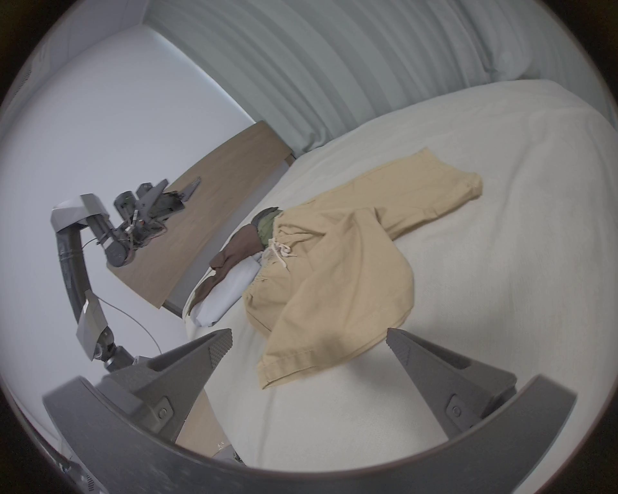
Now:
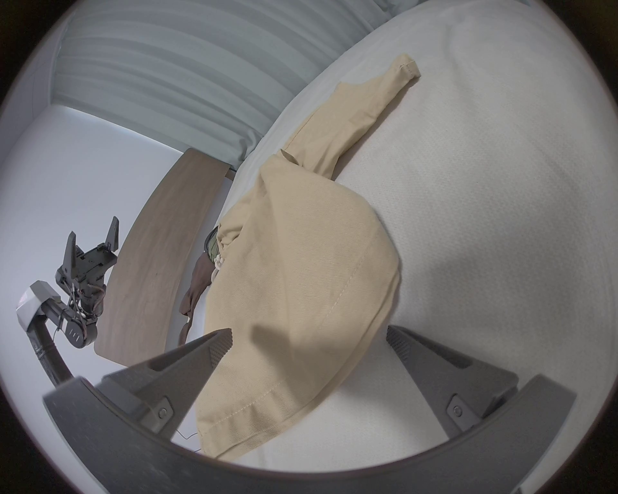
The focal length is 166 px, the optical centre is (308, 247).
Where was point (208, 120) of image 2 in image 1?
[290, 104]
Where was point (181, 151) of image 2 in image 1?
[253, 120]
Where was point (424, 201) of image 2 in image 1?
[437, 282]
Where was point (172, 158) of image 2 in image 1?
[242, 122]
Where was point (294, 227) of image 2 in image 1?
[373, 267]
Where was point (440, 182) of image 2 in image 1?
[450, 277]
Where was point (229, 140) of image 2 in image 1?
[300, 129]
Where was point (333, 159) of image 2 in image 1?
[402, 228]
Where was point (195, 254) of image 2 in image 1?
[236, 219]
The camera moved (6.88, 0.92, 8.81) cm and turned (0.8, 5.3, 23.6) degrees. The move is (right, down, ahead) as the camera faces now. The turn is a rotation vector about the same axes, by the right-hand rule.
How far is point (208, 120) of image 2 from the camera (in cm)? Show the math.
Match in image 1: (290, 104)
Lens distortion: too large to triangulate
Depth by eye ≈ 88.5 cm
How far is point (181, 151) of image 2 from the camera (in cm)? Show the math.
Match in image 1: (253, 120)
Lens distortion: too large to triangulate
Depth by eye ≈ 103.5 cm
